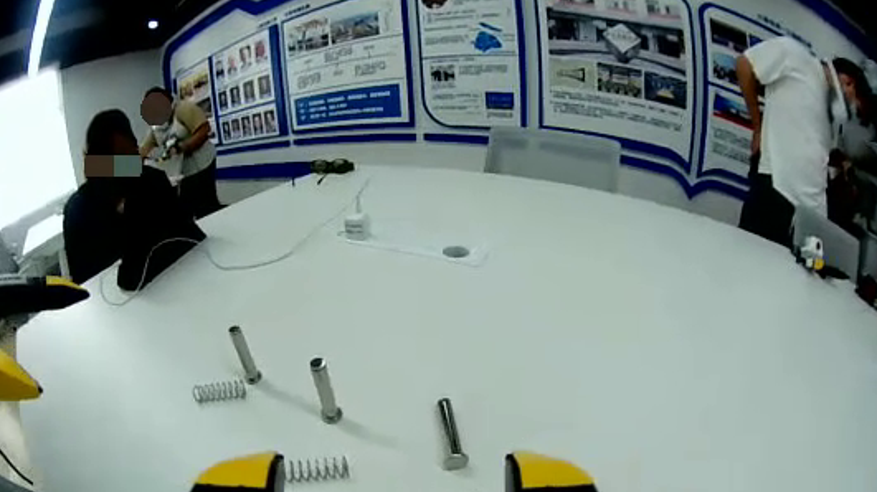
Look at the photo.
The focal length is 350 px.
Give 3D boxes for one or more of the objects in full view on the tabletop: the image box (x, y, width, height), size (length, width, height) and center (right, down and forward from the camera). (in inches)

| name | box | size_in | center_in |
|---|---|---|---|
| metal pin | [438, 398, 31, 73] | [2.2, 0.5, 0.6] | [0.5, 5.2, 8.6] |
| metal pin | [311, 357, 31, 67] | [0.5, 0.5, 2.2] | [-3.2, 4.2, 8.9] |

